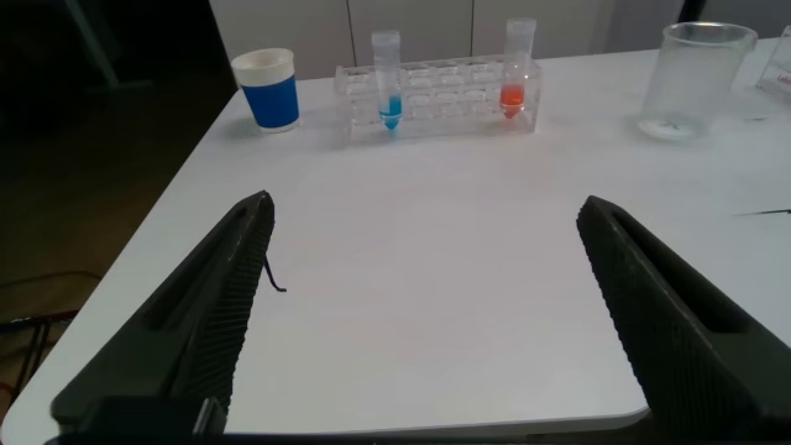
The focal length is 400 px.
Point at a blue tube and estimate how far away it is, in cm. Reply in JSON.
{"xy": [389, 80], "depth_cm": 46.1}
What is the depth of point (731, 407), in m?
0.061
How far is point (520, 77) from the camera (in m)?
0.459
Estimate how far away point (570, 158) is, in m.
0.438
